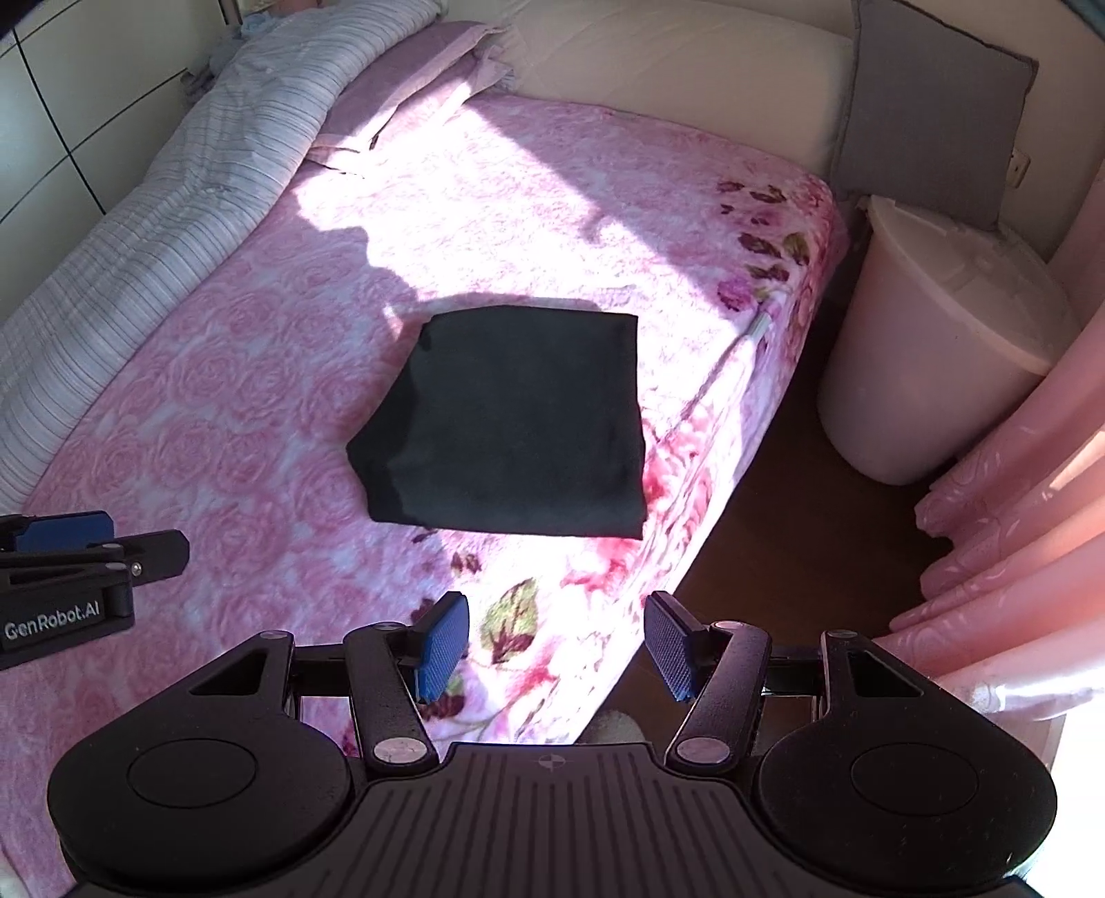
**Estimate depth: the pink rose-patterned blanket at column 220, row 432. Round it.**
22 inches

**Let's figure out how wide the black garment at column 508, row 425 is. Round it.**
10 inches

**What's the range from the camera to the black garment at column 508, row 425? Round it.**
19 inches

